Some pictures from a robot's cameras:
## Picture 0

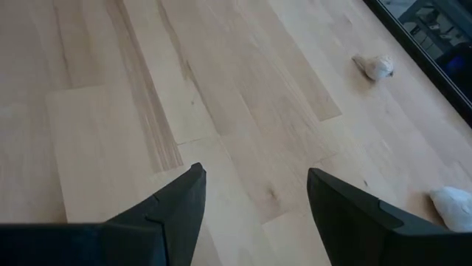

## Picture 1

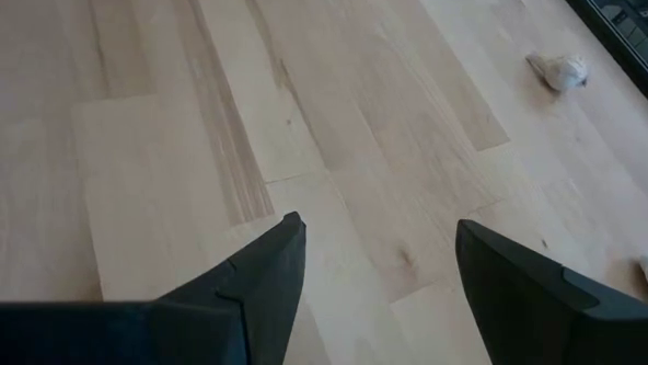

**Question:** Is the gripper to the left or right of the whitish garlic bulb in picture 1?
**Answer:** left

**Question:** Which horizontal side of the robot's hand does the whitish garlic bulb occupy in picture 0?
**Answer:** right

